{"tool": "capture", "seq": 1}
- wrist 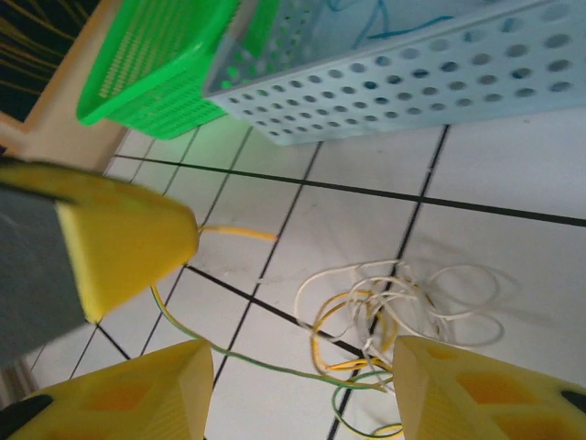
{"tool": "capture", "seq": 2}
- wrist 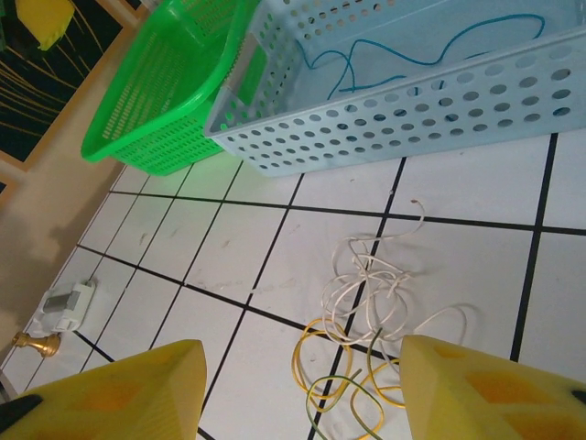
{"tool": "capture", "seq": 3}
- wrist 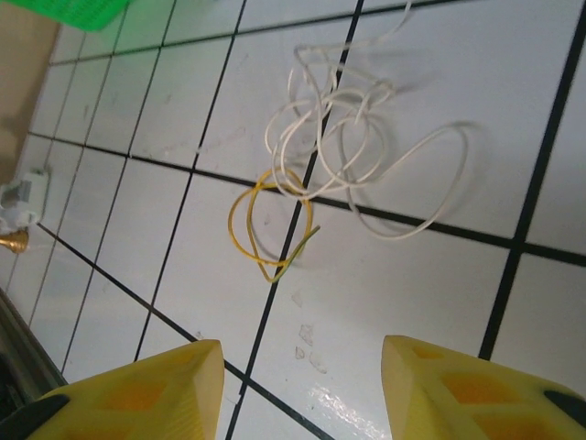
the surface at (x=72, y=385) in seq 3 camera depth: 0.069 metres
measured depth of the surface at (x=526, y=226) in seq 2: 0.219 metres
